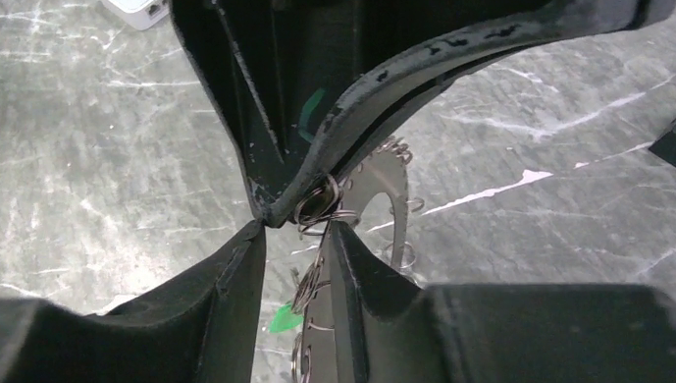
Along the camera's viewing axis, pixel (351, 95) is 3.1 in out.
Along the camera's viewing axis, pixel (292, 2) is 3.9 in out.
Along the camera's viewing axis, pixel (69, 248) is 11.8 in out.
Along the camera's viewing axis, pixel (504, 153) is 12.8 in out.
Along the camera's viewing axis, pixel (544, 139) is 13.0 in out.
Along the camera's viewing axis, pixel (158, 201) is 12.3 in out.
